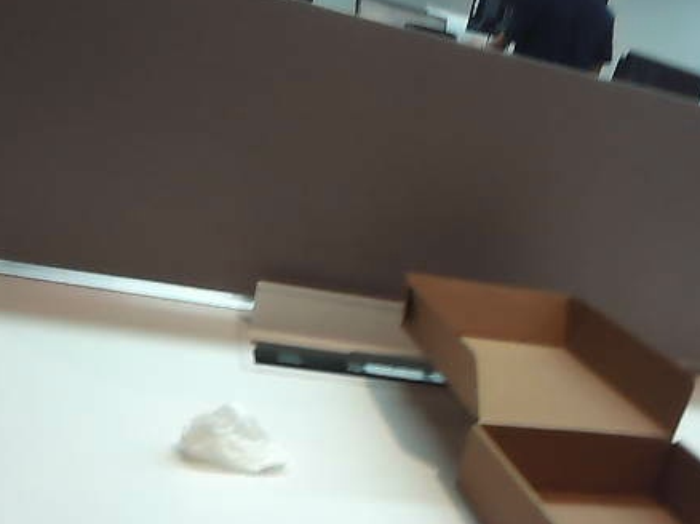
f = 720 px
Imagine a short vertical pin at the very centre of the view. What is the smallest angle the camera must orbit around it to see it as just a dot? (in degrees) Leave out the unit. 73
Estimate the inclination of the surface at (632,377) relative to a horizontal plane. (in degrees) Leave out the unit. 83
